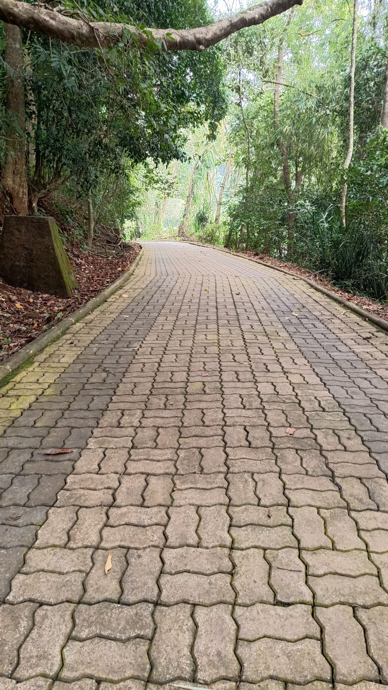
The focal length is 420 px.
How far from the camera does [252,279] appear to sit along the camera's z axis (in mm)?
11000

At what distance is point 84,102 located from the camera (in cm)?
829

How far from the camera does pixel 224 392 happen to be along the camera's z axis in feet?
13.3

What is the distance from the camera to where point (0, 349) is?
5043mm

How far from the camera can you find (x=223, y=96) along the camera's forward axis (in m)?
13.0

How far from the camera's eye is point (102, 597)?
194 centimetres

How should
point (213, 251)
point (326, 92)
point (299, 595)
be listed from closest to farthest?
point (299, 595), point (326, 92), point (213, 251)

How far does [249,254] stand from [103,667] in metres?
17.2

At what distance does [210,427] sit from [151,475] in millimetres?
748

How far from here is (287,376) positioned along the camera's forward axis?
4453 millimetres

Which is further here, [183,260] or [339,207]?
[183,260]

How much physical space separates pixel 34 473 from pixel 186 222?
35106 mm

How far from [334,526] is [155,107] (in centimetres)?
492

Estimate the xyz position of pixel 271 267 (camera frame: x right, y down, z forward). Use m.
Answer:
(2.45, -2.45, 13.36)

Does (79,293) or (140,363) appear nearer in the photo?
(140,363)

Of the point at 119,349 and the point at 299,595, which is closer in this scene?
the point at 299,595

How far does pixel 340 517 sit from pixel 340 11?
17.1m

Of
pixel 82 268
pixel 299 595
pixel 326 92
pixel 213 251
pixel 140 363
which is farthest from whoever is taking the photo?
pixel 213 251

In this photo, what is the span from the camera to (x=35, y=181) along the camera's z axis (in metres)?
9.90

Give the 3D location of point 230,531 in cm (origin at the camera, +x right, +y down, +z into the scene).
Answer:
(20, 101, 230)

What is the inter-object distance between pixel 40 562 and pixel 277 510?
1305mm

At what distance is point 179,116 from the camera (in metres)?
8.86

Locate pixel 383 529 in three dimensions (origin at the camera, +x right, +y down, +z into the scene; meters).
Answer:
(1.04, 1.01, 2.33)
